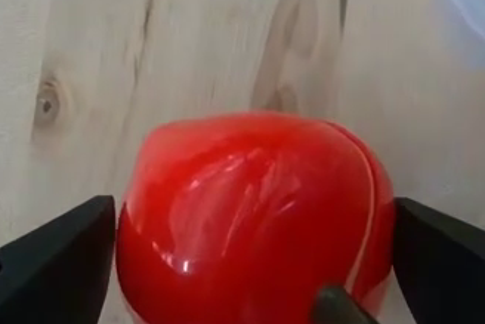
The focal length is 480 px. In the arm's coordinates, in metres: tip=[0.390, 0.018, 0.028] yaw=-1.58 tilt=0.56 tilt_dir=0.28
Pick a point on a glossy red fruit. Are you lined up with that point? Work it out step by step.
Glossy red fruit: at (258, 209)
Spot straight below the gripper: (252, 217)
Error right in the image ≈ 0.003 m
Error up in the image ≈ 0.001 m
Image right, in the arm's axes = (cos(yaw), sin(yaw)) = (cos(-1.58), sin(-1.58)) = (-0.009, -1.000)
Image up, in the arm's axes = (-sin(yaw), cos(yaw)) = (1.000, -0.009)
Move = error right × image right + error up × image up = 0.003 × (-0.009, -1.000) + 0.001 × (1.000, -0.009) = (0.001, -0.003) m
Target = tip + move = (0.390, 0.018) + (0.001, -0.003) = (0.391, 0.015) m
Distance to move = √(0.001² + (-0.003)²) = 0.003 m
Lined up (within 0.02 m)? 0.003 < 0.02, so yes
